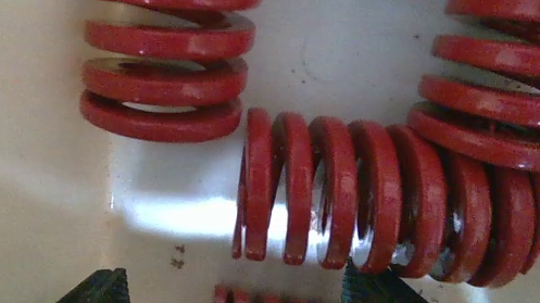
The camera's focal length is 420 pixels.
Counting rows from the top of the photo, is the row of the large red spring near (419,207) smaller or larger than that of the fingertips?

The row number is smaller for the large red spring near (419,207).

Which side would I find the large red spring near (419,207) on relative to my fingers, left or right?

I'd say right.

